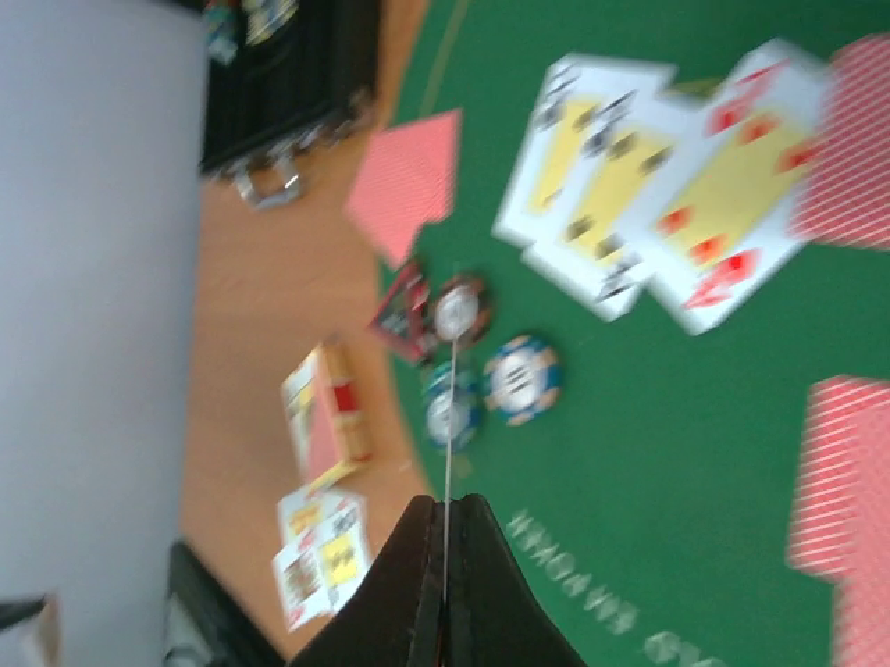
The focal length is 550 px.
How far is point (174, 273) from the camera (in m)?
0.715
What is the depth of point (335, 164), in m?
0.428
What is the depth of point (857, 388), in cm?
17.0
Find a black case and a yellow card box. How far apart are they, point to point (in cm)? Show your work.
Black case: at (295, 91), depth ≈ 44.0 cm
Yellow card box: at (323, 410), depth ≈ 38.9 cm
Offset in the image plane ≈ 25.4 cm
Depth offset = 44.0 − 38.9 = 5.1 cm
Total distance = √(offset in the image plane² + depth offset²) = √(25.4² + 5.1²) = 25.9 cm
